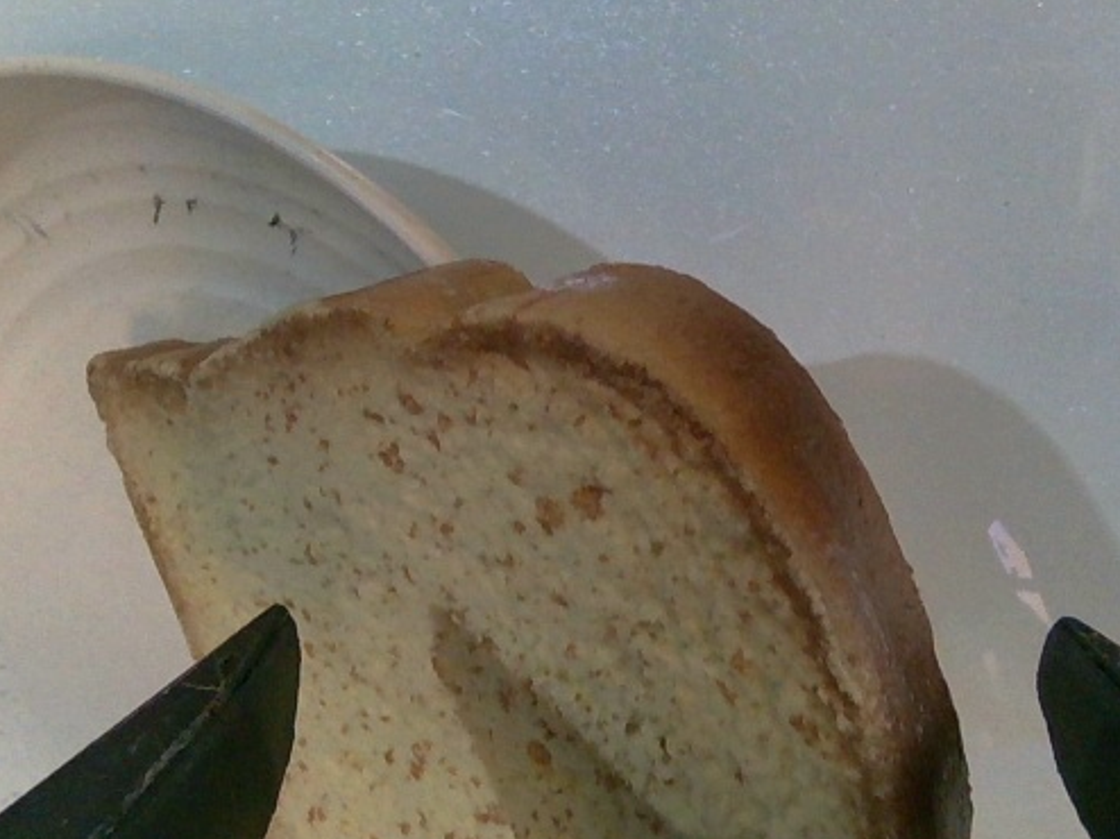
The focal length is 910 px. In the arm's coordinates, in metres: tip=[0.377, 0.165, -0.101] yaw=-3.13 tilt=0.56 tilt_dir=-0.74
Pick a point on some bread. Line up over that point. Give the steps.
Bread: at (547, 613)
Where the gripper would land: (664, 645)
Gap right in the picture: about -0.012 m
Gap up in the picture: about 0.003 m
Picture right, in the arm's axes = (cos(yaw), sin(yaw)) = (cos(-3.13), sin(-3.13)) = (-1.000, -0.012)
Picture up, in the arm's axes = (-sin(yaw), cos(yaw)) = (0.012, -1.000)
Move = gap right * picture right + gap up * picture up = -0.012 * (-1.000, -0.012) + 0.003 * (0.012, -1.000) = (0.012, -0.003) m
Goal = tip + move = (0.377, 0.165) + (0.012, -0.003) = (0.389, 0.162) m
Distance to move = sqrt(0.012^2 + (-0.003)^2) = 0.012 m
Lined up to begin with (within 0.02 m)? 0.012 < 0.02, so yes
